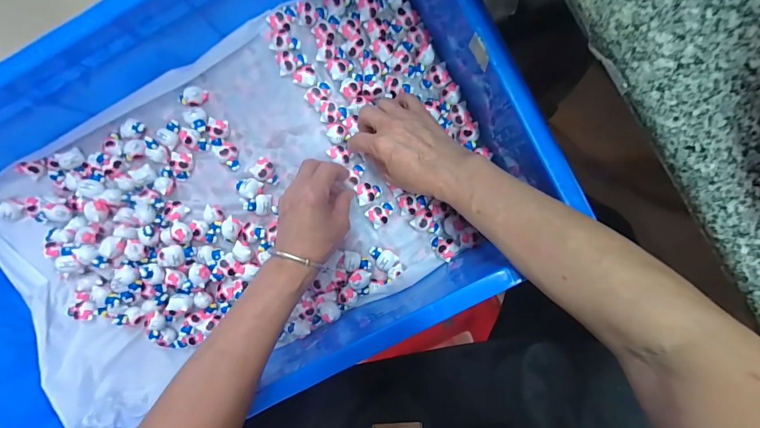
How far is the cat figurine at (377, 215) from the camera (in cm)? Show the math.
Edge pixels: (369, 221), (392, 205)
Real span ~ 3.4 cm
Span in pixels = sqrt((392 - 369)**2 + (221 - 205)**2) = 28 px
Focal length ~ 360 px
Depth = focal length * real span / span in pixels = 360 * 3.4 / 28 = 43.7 cm
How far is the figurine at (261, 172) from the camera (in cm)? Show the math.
Edge pixels: (255, 163), (277, 181)
Real span ~ 3.5 cm
Span in pixels = sqrt((277 - 255)**2 + (181 - 163)**2) = 28 px
Depth = focal length * real span / span in pixels = 360 * 3.5 / 28 = 45.0 cm
